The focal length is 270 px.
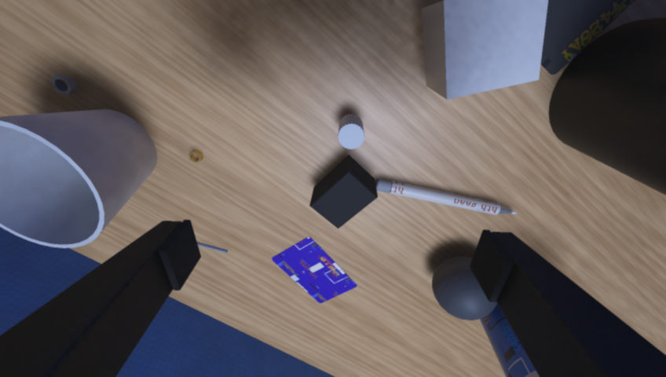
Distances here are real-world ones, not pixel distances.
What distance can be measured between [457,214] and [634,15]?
174mm

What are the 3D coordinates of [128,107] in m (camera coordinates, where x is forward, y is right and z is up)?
(0.220, -0.164, 0.065)

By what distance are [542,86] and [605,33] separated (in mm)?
43

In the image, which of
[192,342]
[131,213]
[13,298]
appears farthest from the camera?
[192,342]

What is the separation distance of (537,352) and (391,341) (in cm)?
32.3

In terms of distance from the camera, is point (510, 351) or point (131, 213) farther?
point (131, 213)

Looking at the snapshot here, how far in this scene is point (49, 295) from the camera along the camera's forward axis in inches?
16.67

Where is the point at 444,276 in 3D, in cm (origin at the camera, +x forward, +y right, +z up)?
(24.9, 10.1, -8.0)

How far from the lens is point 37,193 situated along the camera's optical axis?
203mm

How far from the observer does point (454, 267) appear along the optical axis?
24.8 centimetres

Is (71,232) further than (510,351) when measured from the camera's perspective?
No

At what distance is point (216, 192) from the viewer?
0.255 meters

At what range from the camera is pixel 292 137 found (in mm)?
225

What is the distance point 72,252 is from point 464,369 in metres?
0.661

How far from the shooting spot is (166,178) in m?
0.251

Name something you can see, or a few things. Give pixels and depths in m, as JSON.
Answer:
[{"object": "pen", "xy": [440, 197], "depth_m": 0.234}, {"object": "cap", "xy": [351, 131], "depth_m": 0.192}, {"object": "block", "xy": [343, 192], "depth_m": 0.210}, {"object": "cup", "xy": [56, 187], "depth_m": 0.214}, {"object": "ball", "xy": [460, 290], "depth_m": 0.235}, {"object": "card", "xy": [314, 270], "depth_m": 0.297}]

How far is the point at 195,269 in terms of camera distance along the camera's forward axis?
0.307 metres

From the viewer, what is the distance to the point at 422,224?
10.27 inches
